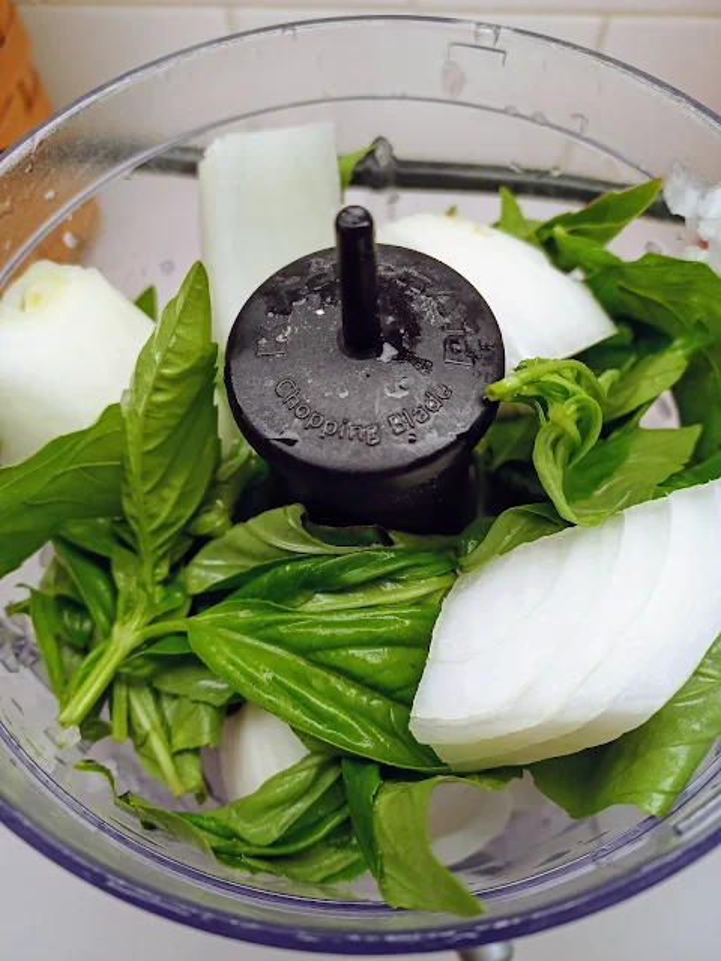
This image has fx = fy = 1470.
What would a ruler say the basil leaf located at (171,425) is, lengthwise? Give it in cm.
5.5 centimetres.
